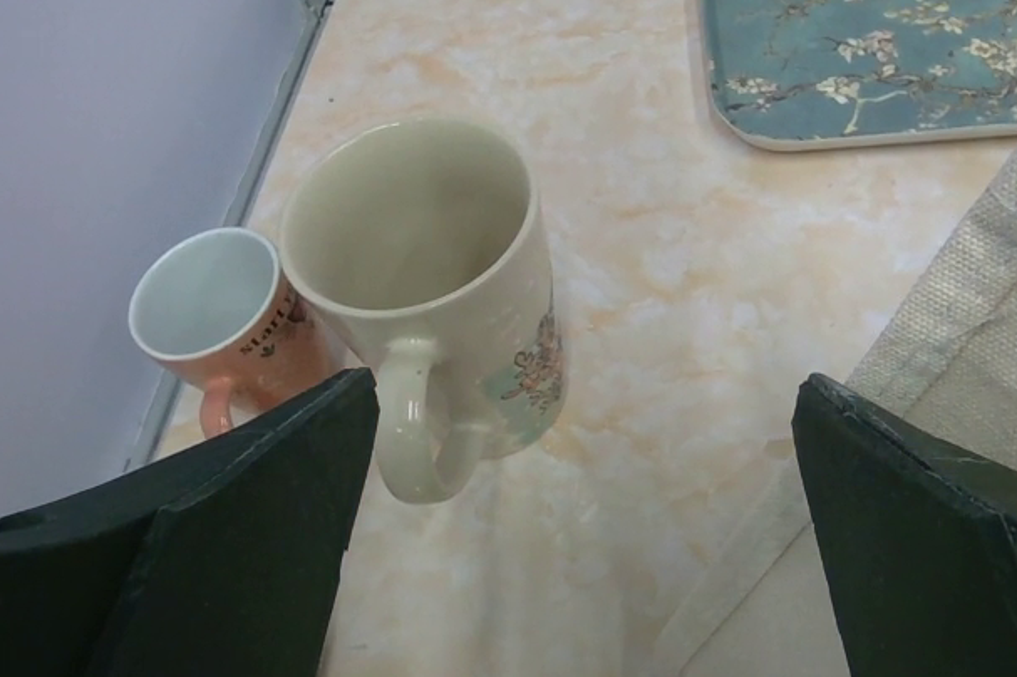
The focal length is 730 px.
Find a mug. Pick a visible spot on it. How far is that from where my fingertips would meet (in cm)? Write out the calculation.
Where the fingertips would meet: pixel (578, 392), depth ≈ 14.9 cm
Mug: pixel (411, 223), depth ≈ 30.7 cm
Forward = object depth − fingertip depth = 30.7 − 14.9 = 15.8 cm
Right of the fingertips ≈ -7.1 cm
Down from the fingertips ≈ -5.1 cm
Straight-line distance = √(forward² + right² + down²) = √(15.8² + (-7.1)² + (-5.1)²) = 18.1 cm
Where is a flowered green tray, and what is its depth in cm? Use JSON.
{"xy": [903, 12], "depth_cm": 47.4}
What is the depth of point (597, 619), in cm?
29.6
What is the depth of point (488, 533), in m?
0.322
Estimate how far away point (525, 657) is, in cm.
29.2
